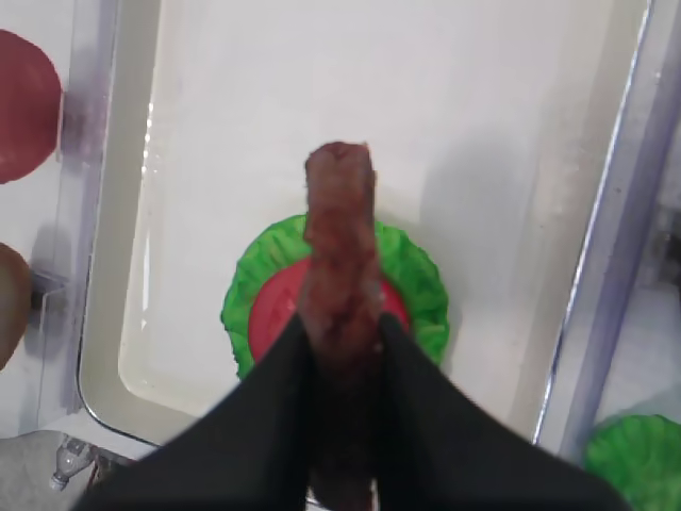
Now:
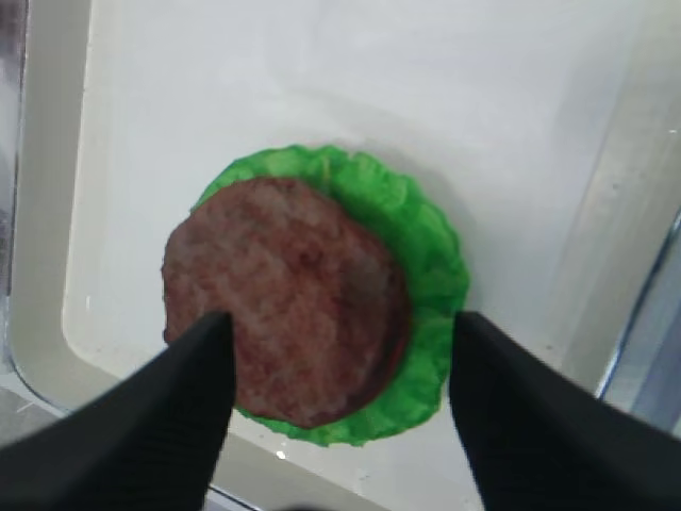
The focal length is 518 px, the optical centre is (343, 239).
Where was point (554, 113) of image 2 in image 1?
[492, 180]
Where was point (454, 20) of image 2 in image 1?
[420, 122]
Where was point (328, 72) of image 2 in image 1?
hidden
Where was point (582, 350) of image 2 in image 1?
[530, 342]
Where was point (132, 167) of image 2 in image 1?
[182, 236]
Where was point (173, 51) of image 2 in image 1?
[216, 149]
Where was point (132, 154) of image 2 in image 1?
[182, 226]
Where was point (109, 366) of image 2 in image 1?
[161, 399]
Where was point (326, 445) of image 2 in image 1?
hidden
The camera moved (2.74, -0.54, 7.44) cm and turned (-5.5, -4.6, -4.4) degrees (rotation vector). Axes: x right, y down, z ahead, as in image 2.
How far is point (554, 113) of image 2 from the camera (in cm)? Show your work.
In image 1: (492, 180)
Lens distortion: small
Without the rotation = (492, 180) rotated by (5.5, 4.6, 4.4) degrees = (547, 140)
Disparity in y = 140 − 113 = 27 px
Pixels from centre = 140 − 239 = -99 px
Depth = (focal length × move down − pixels from centre × move ahead) ÷ disparity = (518 × (-0.54) − (-99) × 7.44) ÷ 27 = (-279.72 − (-736.56)) ÷ 27 = 456.84 ÷ 27 = 16.9 cm
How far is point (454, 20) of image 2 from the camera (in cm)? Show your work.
In image 1: (420, 122)
Lens distortion: small
Without the rotation = (420, 122) rotated by (5.5, 4.6, 4.4) degrees = (477, 74)
Disparity in y = 74 − 20 = 54 px
Pixels from centre = 74 − 239 = -165 px
Depth = (focal length × move down − pixels from centre × move ahead) ÷ disparity = (518 × (-0.54) − (-165) × 7.44) ÷ 54 = (-279.72 − (-1227.6)) ÷ 54 = 947.88 ÷ 54 = 17.6 cm
